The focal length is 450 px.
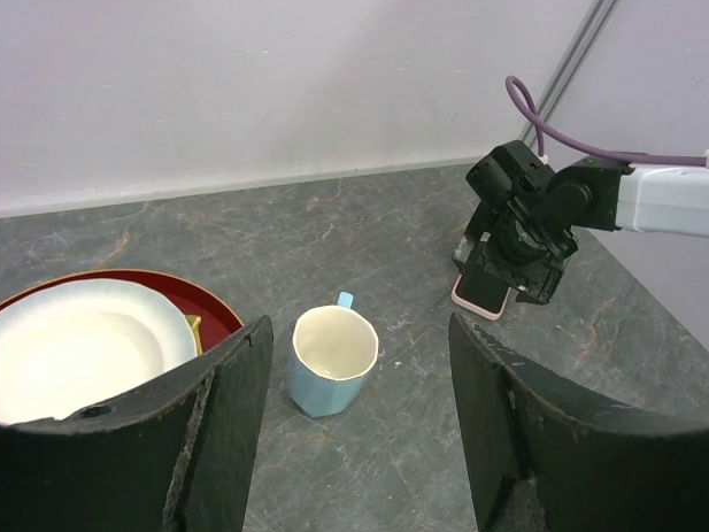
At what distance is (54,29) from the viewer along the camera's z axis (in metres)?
0.481

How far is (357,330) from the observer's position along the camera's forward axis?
444 millimetres

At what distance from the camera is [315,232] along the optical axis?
67.4cm

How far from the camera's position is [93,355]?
429mm

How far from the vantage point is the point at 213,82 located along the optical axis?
23.35 inches

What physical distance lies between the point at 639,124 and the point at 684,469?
891 millimetres

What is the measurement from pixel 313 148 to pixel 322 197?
0.275 ft

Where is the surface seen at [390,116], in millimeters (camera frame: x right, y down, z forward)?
(61, -254, 766)

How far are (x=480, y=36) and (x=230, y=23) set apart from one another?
0.404m

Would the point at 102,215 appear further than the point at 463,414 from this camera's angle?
Yes

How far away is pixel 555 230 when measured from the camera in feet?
1.422

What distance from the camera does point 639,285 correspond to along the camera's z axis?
758 mm

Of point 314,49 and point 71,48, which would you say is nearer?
point 71,48

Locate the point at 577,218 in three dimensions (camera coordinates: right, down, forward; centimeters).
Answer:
(20.9, -4.4, 41.5)

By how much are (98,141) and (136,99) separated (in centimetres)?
7.7

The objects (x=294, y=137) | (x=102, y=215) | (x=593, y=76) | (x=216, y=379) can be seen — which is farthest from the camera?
(x=593, y=76)

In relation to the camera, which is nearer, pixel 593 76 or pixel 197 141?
pixel 197 141

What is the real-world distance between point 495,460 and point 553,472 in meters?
0.031

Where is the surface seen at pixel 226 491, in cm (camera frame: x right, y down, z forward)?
(-2.8, 5.0, 10.0)

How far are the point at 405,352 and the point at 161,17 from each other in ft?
1.592

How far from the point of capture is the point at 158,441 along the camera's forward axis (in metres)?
0.068

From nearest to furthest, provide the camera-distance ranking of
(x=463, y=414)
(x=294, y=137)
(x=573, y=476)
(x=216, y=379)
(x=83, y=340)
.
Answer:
(x=573, y=476)
(x=216, y=379)
(x=463, y=414)
(x=83, y=340)
(x=294, y=137)

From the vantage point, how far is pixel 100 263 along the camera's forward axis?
55.8 cm
